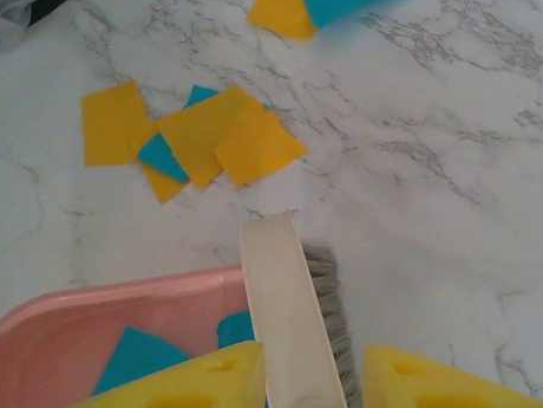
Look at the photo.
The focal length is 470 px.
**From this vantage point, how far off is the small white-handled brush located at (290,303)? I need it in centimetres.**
about 17.1cm

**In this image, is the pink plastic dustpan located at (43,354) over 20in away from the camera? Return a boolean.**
false

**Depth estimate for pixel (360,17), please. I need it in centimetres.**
about 29.7cm

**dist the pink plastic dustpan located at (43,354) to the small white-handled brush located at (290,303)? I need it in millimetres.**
about 150mm

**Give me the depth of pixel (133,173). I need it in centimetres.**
about 28.4cm

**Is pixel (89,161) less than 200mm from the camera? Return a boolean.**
false

